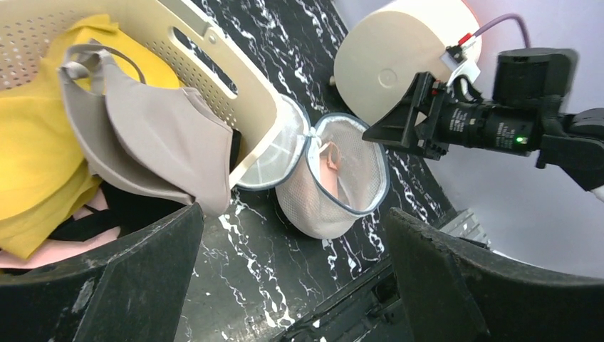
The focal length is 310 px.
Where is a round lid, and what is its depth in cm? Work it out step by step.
Location: (267, 172)
Edge pixels: (258, 189), (300, 106)
Apparent span = √((300 − 258)² + (189 − 106)²) = 93 px
Physical span ≈ 14.0 cm
Depth = focal length × physical span ÷ apparent span = 310 × 14.0 ÷ 93 = 46.7 cm
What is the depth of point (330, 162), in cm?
56.2
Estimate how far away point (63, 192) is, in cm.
27.2
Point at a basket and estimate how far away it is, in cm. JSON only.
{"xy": [34, 19], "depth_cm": 30.2}
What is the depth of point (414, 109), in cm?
39.7
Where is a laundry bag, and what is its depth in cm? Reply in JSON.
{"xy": [323, 204], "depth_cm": 41.0}
